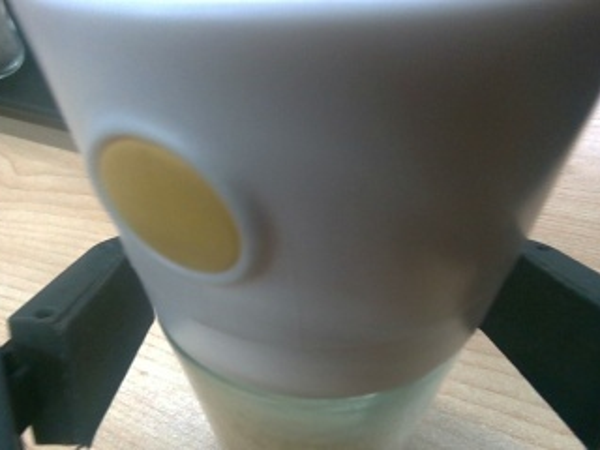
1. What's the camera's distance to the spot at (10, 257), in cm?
15.9 cm
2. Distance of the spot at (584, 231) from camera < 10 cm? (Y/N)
N
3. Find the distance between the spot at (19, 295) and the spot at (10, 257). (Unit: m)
0.023 m
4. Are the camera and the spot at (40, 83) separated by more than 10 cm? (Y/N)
Y
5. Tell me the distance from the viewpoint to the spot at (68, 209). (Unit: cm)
17.9 cm
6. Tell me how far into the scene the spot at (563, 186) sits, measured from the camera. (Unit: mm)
179 mm
